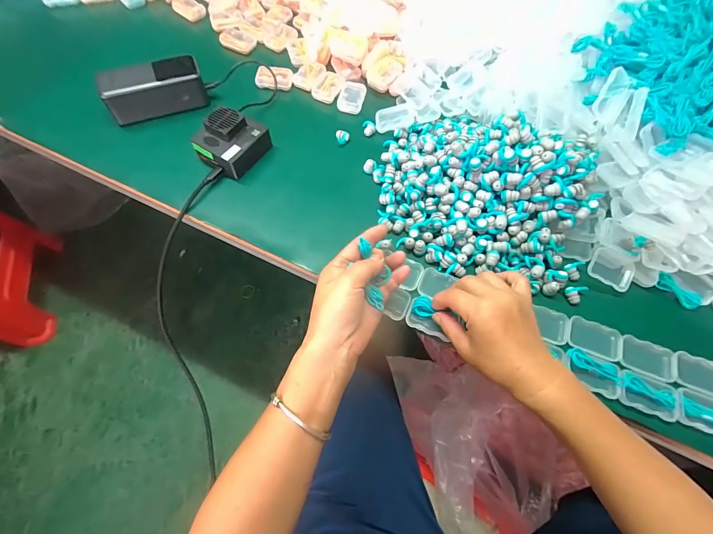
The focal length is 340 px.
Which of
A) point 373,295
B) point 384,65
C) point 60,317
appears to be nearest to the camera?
point 373,295

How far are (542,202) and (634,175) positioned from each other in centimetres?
12.8

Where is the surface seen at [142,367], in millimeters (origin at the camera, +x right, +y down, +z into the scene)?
(-649, 303, 1032)

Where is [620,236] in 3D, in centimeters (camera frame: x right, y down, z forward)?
(30.8, -3.6, 39.9)

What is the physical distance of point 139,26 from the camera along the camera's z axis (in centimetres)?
62.0

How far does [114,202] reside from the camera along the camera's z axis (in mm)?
1235

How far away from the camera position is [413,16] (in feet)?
1.850

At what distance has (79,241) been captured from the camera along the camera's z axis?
1199mm

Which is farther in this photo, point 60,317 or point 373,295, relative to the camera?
point 60,317

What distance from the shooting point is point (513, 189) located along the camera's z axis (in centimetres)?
39.1

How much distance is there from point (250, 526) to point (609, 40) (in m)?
0.702

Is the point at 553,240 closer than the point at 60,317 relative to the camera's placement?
Yes

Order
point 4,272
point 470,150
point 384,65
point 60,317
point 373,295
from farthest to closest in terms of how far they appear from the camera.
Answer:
point 60,317
point 4,272
point 384,65
point 470,150
point 373,295

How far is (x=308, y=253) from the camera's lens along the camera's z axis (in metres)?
0.418

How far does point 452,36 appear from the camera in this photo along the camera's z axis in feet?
1.815

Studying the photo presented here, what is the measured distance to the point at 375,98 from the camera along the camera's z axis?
532 millimetres

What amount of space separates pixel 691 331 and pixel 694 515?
27.0cm

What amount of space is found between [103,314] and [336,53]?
1105mm

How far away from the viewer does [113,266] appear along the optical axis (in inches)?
45.88

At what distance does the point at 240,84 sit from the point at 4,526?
1280 millimetres

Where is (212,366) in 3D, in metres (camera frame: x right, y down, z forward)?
(-0.470, 0.324, 1.113)

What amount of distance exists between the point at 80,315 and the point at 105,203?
0.403 m

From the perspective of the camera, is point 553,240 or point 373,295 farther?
point 553,240
